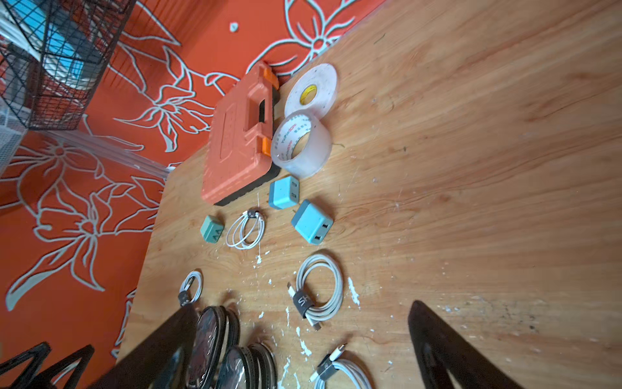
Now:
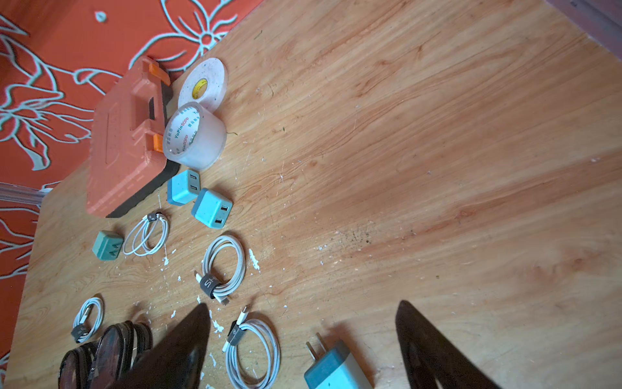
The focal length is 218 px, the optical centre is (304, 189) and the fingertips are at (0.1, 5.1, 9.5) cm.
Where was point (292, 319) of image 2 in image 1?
[398, 382]
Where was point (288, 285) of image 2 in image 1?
[396, 338]
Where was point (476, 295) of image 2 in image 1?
out of view
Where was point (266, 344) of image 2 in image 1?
out of view
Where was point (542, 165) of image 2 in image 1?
out of view
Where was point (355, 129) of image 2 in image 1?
[521, 165]
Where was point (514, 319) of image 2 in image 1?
out of view
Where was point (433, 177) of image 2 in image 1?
out of view
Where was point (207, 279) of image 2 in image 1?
[301, 296]
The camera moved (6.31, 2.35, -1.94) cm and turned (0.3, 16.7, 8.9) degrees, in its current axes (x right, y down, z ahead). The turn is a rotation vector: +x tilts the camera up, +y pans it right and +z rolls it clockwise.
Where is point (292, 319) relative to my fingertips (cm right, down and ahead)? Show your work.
Match in image 1: (398, 382)
Lens distortion: small
Without the rotation = (398, 382) rotated by (-0.3, -16.7, -8.9) degrees = (355, 355)
Disparity in x = 355 - 292 = 63 px
Pixels from centre = 355 - 304 = 51 px
Depth = (focal length * move right - pixels from centre * move ahead) / disparity = (218 * 6.31 - 51 * (-1.94)) / 63 = (1375.58 - (-98.94)) / 63 = 1474.52 / 63 = 23.4 cm
Right of the camera: about -1.3 cm
Down from the camera: about 13.0 cm
Offset = (right, down, depth) - fingertips = (-1.3, 13.0, 23.4) - (0.1, 5.1, 9.5) = (-1.4, 7.9, 13.9) cm
Would closing now pinch that exact spot? no
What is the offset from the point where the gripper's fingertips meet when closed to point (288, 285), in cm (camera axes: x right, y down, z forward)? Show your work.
Match in image 1: (396, 338)
Lens distortion: small
Without the rotation = (396, 338) rotated by (-0.3, -16.7, -8.9) degrees = (348, 317)
Disparity in x = 348 - 288 = 60 px
Pixels from centre = 348 - 304 = 44 px
Depth = (focal length * move right - pixels from centre * move ahead) / disparity = (218 * 6.31 - 44 * (-1.94)) / 60 = (1375.58 - (-85.36)) / 60 = 1460.94 / 60 = 24.3 cm
Right of the camera: about -1.8 cm
Down from the camera: about 9.9 cm
Offset = (right, down, depth) - fingertips = (-1.8, 9.9, 24.3) - (0.1, 5.1, 9.5) = (-1.9, 4.8, 14.8) cm
Would closing now pinch that exact spot? no
